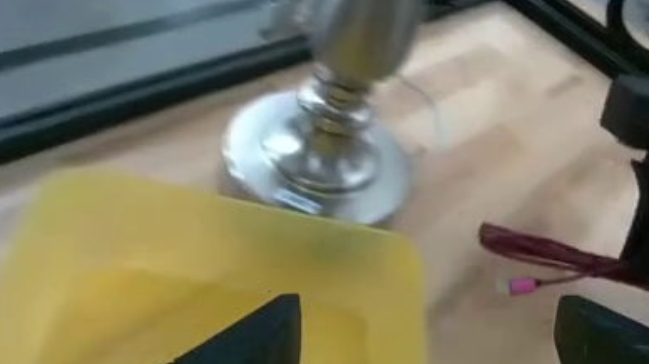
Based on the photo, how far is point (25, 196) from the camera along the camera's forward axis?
331 millimetres

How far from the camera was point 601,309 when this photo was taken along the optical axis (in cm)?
9.0

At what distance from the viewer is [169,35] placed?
6.485 ft

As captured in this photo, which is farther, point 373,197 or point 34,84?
point 34,84

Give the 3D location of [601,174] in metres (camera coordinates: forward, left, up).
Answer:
(0.486, -0.261, 0.008)

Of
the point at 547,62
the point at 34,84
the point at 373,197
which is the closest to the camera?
the point at 373,197

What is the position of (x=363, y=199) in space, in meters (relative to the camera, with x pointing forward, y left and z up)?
(0.345, -0.026, -0.012)

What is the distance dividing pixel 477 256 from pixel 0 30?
1.850 metres

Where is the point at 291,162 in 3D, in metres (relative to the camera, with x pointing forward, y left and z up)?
(0.340, 0.019, 0.011)

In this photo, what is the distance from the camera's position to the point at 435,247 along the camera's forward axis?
1.235 ft

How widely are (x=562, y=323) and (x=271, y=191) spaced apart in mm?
249

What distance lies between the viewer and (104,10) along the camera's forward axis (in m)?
1.980

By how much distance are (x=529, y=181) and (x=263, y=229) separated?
0.873 ft

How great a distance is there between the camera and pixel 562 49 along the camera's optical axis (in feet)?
2.102

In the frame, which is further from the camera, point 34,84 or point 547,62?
point 34,84

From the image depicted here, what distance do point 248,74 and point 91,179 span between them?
0.204 m

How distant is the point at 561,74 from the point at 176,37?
5.338 feet

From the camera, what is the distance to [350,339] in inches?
12.24

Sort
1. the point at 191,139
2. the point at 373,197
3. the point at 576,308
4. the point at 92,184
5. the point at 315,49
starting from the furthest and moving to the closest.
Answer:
the point at 191,139 > the point at 373,197 > the point at 315,49 > the point at 92,184 > the point at 576,308

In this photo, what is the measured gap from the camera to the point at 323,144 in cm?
33.7

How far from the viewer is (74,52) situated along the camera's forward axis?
179.7 centimetres

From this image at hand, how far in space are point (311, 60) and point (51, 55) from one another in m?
1.540
